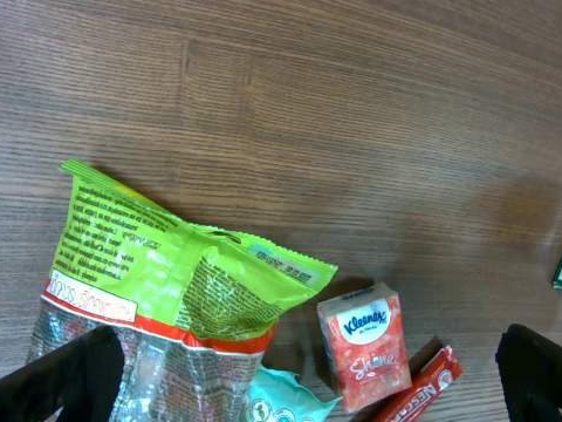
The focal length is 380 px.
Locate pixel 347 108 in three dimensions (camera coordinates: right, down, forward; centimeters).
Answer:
(4.5, -6.9, 25.2)

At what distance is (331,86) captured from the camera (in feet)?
0.81

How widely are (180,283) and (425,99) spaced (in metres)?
0.21

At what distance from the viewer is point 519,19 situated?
287 millimetres

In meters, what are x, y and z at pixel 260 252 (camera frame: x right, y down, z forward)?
(-0.010, 0.022, 0.201)

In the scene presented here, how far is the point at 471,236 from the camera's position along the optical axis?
0.30 meters

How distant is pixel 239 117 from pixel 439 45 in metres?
0.16

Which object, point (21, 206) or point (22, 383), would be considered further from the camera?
point (21, 206)

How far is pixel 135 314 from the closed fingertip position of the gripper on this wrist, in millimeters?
122

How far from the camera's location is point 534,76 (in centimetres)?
29.8

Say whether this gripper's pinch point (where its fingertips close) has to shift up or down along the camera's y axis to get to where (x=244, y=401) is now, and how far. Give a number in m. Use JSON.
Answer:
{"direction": "down", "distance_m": 0.074}

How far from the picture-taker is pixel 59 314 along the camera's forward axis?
0.639 feet

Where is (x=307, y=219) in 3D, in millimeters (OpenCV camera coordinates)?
(18, 6, 252)

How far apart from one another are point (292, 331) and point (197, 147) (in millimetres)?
135

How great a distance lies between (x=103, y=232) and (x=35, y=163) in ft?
0.18

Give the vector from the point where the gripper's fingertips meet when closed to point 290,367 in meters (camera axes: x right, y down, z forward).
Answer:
(0.000, 0.074, 0.166)

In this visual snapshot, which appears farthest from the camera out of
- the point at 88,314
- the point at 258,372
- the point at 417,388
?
the point at 417,388

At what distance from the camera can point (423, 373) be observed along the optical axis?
0.943ft

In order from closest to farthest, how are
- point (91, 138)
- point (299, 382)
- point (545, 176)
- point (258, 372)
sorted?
point (91, 138)
point (258, 372)
point (299, 382)
point (545, 176)

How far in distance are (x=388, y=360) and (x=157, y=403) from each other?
144 millimetres

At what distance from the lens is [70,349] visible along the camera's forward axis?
0.268 feet

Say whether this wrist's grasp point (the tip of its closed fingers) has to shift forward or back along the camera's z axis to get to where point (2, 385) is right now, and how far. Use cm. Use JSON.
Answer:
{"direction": "back", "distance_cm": 2.6}

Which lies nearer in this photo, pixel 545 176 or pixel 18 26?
pixel 18 26

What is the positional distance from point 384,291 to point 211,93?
0.556 feet

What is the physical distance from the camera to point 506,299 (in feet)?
1.04

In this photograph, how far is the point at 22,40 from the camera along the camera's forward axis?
0.20 metres

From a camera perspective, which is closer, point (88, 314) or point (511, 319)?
point (88, 314)
